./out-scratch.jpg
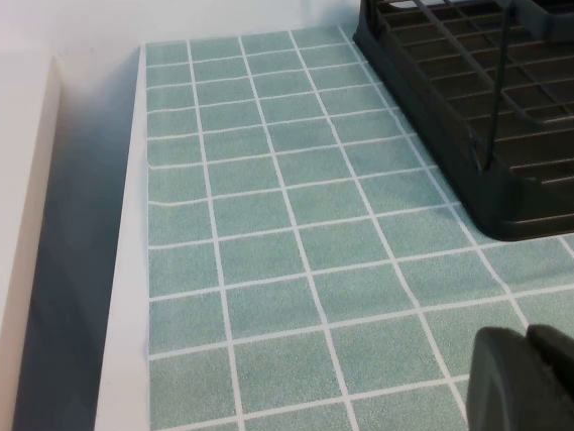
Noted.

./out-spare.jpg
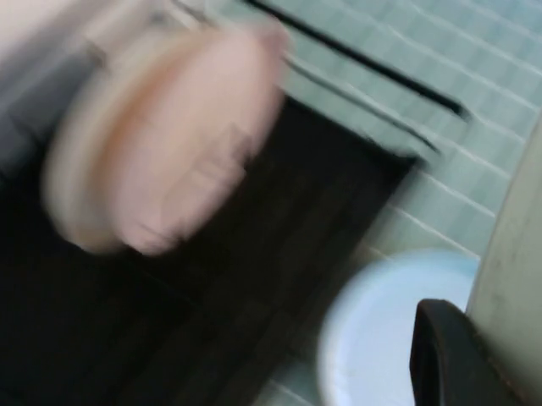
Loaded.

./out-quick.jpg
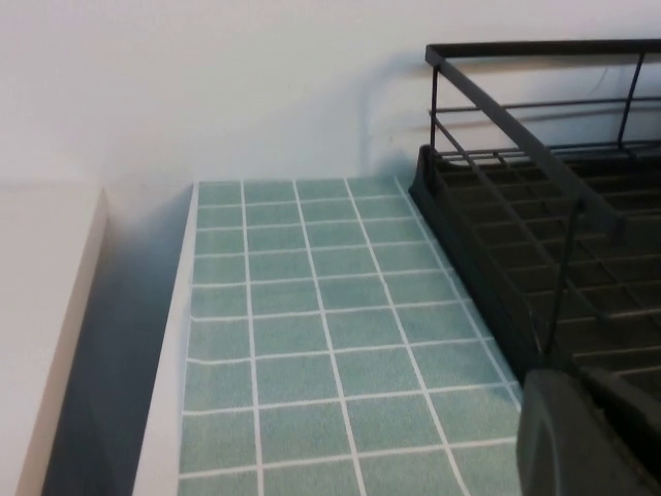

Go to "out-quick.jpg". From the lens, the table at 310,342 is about 40.6 cm away.
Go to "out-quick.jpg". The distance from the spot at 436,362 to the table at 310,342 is 8.1 cm.
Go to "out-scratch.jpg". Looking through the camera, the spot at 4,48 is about 60.7 cm away.
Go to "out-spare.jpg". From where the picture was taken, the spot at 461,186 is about 51.5 cm away.
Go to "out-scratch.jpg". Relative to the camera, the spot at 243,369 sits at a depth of 29.5 cm.
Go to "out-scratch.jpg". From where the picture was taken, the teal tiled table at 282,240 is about 36.7 cm away.
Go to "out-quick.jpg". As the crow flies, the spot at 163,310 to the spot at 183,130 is 21.1 cm.
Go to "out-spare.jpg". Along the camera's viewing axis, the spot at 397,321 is 43.7 cm out.
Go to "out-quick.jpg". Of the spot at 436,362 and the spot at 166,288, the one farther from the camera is the spot at 166,288.
